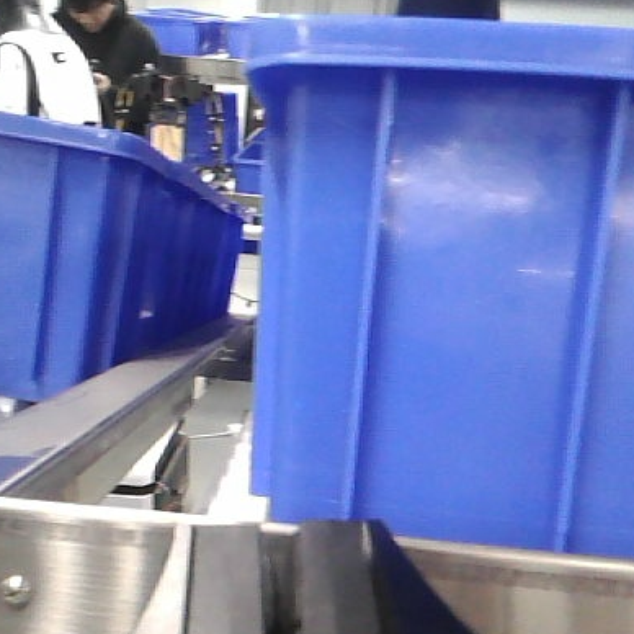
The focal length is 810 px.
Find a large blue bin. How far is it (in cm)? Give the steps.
Location: (522, 347)
Edges: (518, 25), (518, 544)
Span in the image = 544 - 25 = 519 px
True span ≈ 15.3 cm
Depth = focal length * true span / span in the image = 810 * 15.3 / 519 = 23.9 cm
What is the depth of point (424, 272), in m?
0.25
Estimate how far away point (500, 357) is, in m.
0.25
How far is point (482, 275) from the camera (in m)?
0.25
